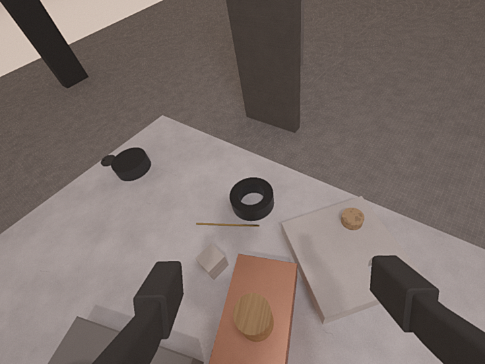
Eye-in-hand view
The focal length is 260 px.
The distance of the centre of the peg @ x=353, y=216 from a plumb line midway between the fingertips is 12.7 cm.
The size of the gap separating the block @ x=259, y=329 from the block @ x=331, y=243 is 0.5 cm.
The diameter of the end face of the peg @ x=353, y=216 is 2.1 cm.
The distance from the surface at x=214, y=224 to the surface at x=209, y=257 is 5.5 cm.
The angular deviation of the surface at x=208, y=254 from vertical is 90°.
